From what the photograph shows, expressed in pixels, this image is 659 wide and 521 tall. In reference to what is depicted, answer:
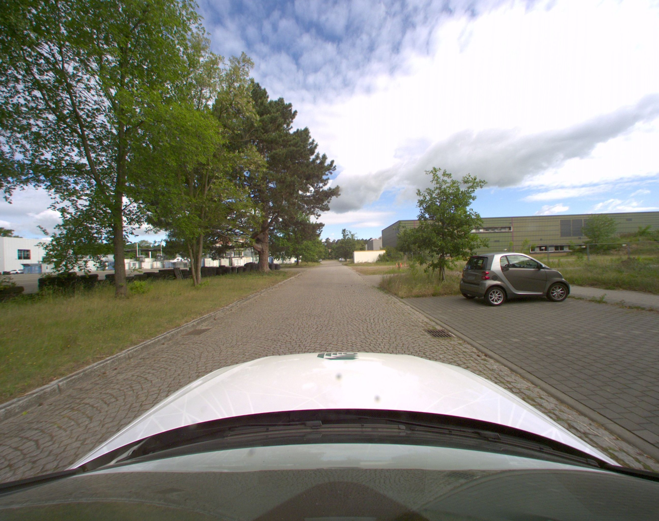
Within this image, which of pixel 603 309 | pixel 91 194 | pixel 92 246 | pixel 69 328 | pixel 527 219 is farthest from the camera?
pixel 527 219

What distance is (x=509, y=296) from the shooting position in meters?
7.35

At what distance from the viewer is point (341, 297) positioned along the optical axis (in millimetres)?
9778

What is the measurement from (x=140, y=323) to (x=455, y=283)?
10.2 meters

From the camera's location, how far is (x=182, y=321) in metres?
6.23

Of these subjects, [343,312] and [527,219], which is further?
[527,219]

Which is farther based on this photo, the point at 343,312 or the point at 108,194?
the point at 108,194

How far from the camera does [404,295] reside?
983 centimetres

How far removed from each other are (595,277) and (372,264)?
33.3m

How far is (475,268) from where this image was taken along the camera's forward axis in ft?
25.7

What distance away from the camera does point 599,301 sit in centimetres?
684

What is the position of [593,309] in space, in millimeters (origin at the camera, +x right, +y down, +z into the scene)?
(6451, 1229, 6135)

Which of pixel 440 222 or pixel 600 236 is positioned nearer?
pixel 440 222

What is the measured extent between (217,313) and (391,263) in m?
37.5

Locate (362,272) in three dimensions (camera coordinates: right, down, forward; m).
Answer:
(2.92, 1.37, 25.75)

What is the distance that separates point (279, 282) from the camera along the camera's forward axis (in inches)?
659

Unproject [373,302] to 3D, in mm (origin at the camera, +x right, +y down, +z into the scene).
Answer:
(1375, 1499, 8687)

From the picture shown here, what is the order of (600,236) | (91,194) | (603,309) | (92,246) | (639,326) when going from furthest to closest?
(600,236)
(92,246)
(91,194)
(603,309)
(639,326)

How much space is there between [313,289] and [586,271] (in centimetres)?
1171

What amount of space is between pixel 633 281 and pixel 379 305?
8535 mm

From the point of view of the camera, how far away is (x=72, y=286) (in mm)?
10825

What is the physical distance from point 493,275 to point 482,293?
60 cm

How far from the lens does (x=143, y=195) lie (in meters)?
7.06
